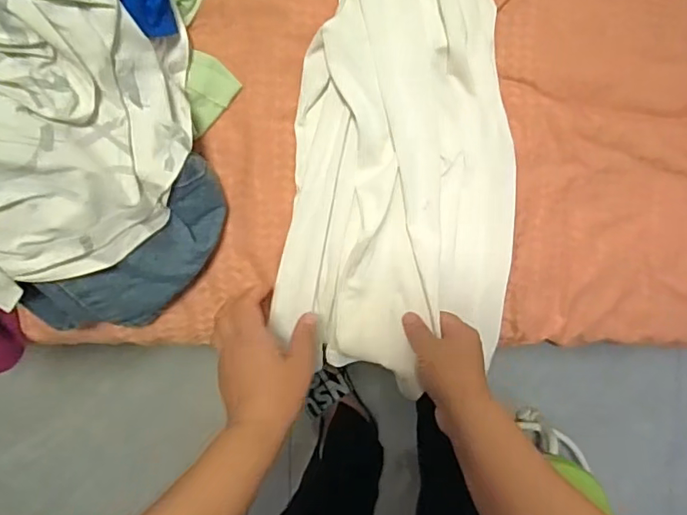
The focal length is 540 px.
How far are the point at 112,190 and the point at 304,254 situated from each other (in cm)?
18.4

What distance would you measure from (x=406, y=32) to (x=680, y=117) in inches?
12.71

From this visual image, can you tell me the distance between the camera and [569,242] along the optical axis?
0.56 meters

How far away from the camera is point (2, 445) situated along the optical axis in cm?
115.8

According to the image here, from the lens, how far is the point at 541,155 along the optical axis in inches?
21.56

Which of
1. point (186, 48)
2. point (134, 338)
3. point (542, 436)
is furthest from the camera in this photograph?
point (542, 436)

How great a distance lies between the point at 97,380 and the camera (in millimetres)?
1178

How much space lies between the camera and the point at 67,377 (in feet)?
3.85

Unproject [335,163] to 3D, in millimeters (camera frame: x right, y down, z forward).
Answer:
(-6, -94, 530)

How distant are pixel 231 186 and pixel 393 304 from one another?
20.0 cm

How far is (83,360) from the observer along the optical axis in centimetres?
117.5

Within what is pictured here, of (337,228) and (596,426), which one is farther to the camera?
(596,426)

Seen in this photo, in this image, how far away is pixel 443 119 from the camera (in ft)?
1.72

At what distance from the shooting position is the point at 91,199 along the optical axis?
440 millimetres

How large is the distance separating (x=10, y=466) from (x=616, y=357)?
1.25m

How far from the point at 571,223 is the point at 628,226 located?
64mm

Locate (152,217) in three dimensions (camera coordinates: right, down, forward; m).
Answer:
(-0.162, -0.036, 0.484)

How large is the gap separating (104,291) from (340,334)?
0.727ft

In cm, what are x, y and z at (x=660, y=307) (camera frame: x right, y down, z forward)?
(35.7, 5.4, 58.5)

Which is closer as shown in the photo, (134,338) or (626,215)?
(626,215)

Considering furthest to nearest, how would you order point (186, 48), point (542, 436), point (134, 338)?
point (542, 436) > point (134, 338) > point (186, 48)

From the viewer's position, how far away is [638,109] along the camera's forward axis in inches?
22.09

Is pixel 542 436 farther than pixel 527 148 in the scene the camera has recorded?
Yes
